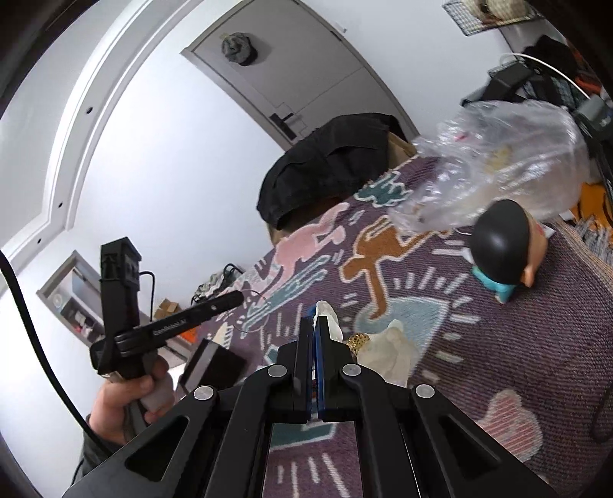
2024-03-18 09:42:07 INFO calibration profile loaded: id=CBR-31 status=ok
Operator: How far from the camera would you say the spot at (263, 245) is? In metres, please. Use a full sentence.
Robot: The spot at (263, 245) appears at a camera distance of 2.01 m.
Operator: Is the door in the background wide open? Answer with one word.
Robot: No
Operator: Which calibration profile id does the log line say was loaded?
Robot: The log line says profile CBR-31 was loaded.
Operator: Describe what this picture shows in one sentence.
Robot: A tilted wide-angle view shows a black gripper over a purple patterned cloth with a crumpled white item, a small toy figure and a clear plastic bag on it, while a hand at the left holds another black device.
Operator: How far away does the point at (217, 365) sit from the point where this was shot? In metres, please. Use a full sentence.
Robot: From the viewpoint of this photo, the point at (217, 365) is 0.34 m away.
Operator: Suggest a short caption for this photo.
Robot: Gripper over a patterned purple cloth
